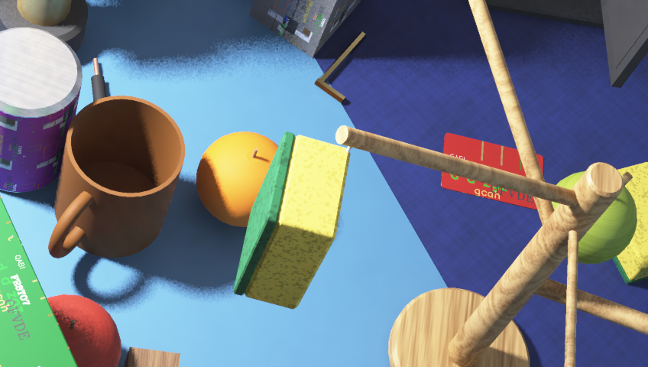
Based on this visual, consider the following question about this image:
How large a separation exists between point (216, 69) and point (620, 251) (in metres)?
0.354

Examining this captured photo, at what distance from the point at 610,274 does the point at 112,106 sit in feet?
1.385

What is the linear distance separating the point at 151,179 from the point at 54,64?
133 millimetres

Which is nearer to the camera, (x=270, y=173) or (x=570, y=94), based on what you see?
(x=270, y=173)

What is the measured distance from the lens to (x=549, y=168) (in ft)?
3.858

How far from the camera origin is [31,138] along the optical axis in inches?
38.34

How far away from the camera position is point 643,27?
41.15 inches

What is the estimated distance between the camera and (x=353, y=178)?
3.677 ft

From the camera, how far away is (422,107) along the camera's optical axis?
1.175 metres

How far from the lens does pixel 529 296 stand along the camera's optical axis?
94.7 cm

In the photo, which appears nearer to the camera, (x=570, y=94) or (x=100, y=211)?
(x=100, y=211)

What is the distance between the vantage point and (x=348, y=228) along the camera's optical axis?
1096 mm

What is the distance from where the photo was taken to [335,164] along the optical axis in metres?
0.751

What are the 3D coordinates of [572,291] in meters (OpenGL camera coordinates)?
(0.148, -0.064, -0.844)

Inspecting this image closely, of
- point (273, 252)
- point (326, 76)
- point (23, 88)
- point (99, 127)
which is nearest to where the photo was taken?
point (273, 252)

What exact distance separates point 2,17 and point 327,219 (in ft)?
1.460

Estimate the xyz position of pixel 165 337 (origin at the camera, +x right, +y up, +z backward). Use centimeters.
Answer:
(-11.3, -11.0, -101.1)
